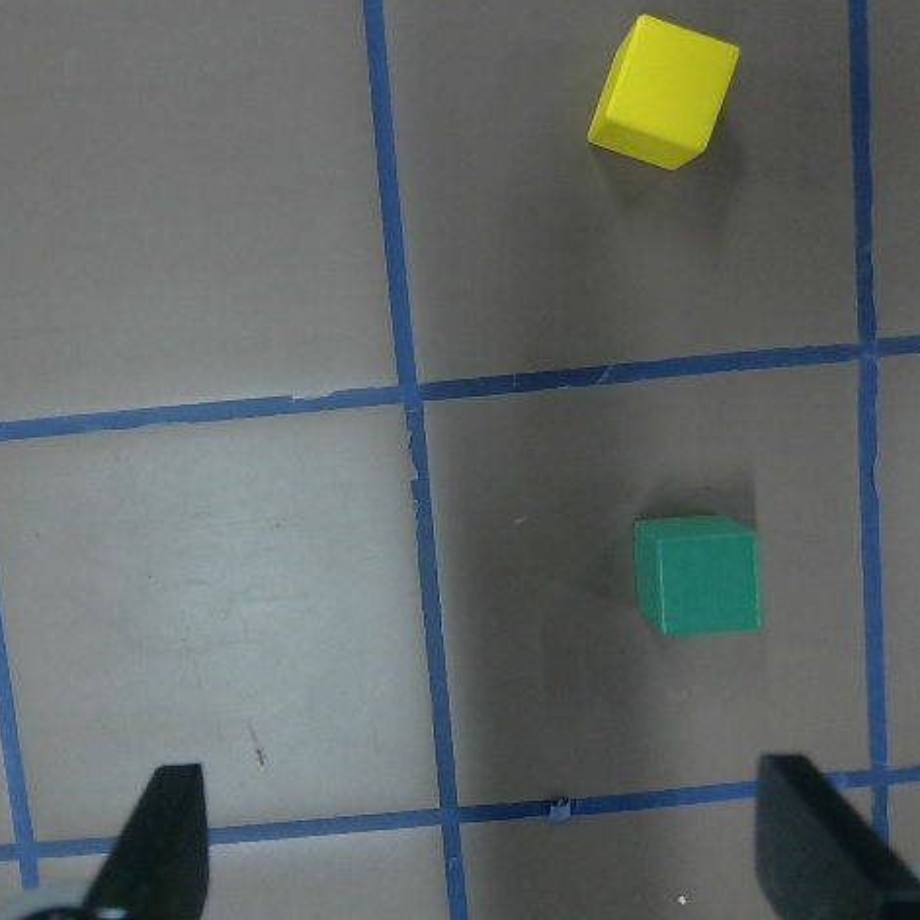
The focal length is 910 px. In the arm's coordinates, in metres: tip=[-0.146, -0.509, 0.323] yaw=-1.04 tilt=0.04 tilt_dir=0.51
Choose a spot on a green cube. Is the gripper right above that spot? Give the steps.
Green cube: pixel (696, 563)
Going straight down, the gripper lands at: (431, 517)
Error right in the image ≈ 0.127 m
Error up in the image ≈ -0.019 m
Image right, in the arm's axes = (cos(yaw), sin(yaw)) = (cos(-1.04), sin(-1.04)) = (0.506, -0.862)
Image up, in the arm's axes = (-sin(yaw), cos(yaw)) = (0.862, 0.506)
Move = error right × image right + error up × image up = 0.127 × (0.506, -0.862) + (-0.019) × (0.862, 0.506) = (0.048, -0.119) m
Target = tip + move = (-0.146, -0.509) + (0.048, -0.119) = (-0.098, -0.628) m
Length of the move = √(0.048² + (-0.119)²) = 0.128 m
Lined up (within 0.02 m)? 0.128 ≥ 0.02, so no
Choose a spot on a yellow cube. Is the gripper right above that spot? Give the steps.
Yellow cube: pixel (657, 114)
Going straight down, the gripper lands at: (431, 517)
Error right in the image ≈ 0.107 m
Error up in the image ≈ 0.191 m
Image right, in the arm's axes = (cos(yaw), sin(yaw)) = (cos(-1.04), sin(-1.04)) = (0.506, -0.862)
Image up, in the arm's axes = (-sin(yaw), cos(yaw)) = (0.862, 0.506)
Move = error right × image right + error up × image up = 0.107 × (0.506, -0.862) + 0.191 × (0.862, 0.506) = (0.219, 0.004) m
Target = tip + move = (-0.146, -0.509) + (0.219, 0.004) = (0.073, -0.505) m
Length of the move = √(0.219² + 0.004²) = 0.219 m
Lined up (within 0.02 m)? 0.219 ≥ 0.02, so no
